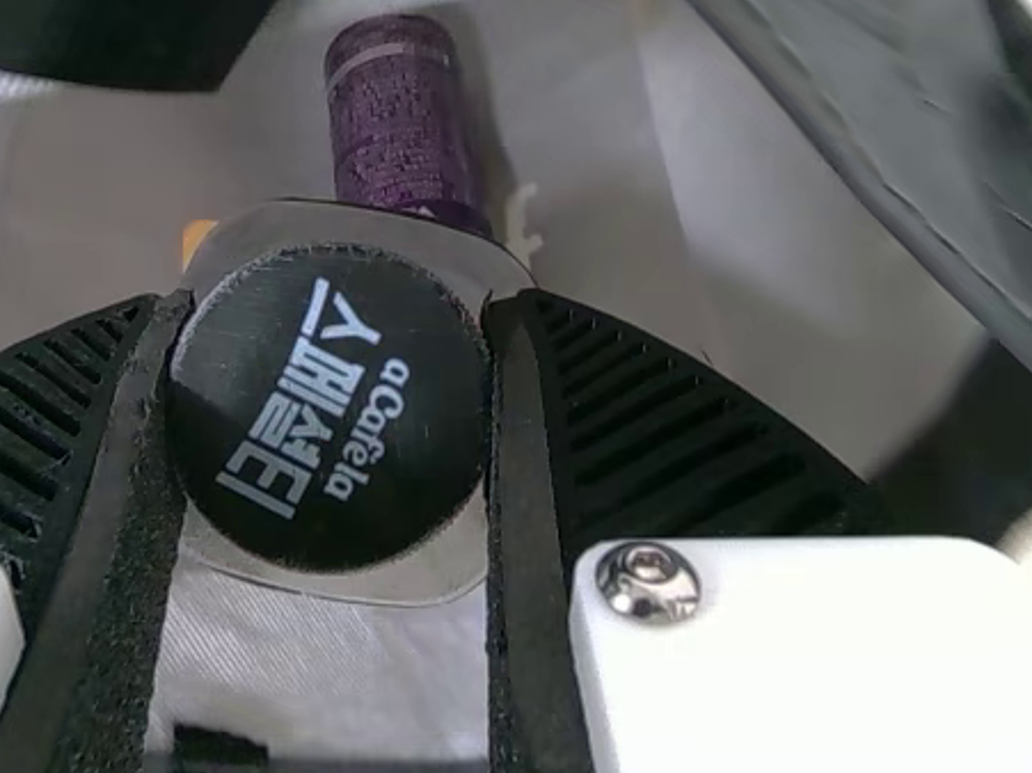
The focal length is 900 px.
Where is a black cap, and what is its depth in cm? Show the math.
Pixel: (328, 399)
Endpoints: (328, 245), (328, 570)
Size in the image = 570 - 245 = 325 px
Actual size ≈ 3.8 cm
Depth = focal length * actual size / size in the image = 900 * 3.8 / 325 = 10.5 cm
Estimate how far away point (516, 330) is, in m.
0.108
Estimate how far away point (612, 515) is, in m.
0.077
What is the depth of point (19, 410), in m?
0.092
